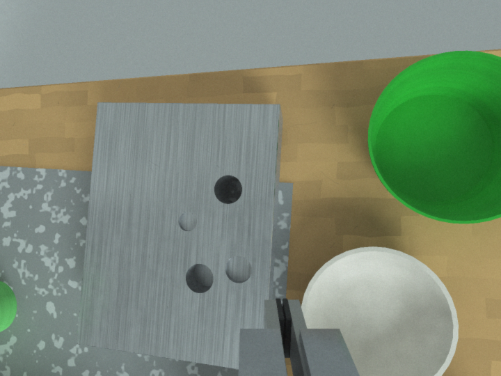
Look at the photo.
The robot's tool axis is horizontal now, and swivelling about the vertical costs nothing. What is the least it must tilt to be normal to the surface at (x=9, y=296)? Roughly 5 degrees.
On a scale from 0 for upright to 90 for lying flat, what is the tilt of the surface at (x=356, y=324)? Roughly 90 degrees.
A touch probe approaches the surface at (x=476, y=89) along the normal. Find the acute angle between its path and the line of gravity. Roughly 70 degrees.
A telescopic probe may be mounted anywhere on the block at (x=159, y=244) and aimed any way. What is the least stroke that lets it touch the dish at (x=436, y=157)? Roughly 2 inches.
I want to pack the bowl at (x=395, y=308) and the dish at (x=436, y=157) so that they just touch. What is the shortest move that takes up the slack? Roughly 1 inch.
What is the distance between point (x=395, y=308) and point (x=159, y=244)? Roughly 7 inches.
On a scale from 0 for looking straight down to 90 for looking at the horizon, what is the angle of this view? Roughly 10 degrees.
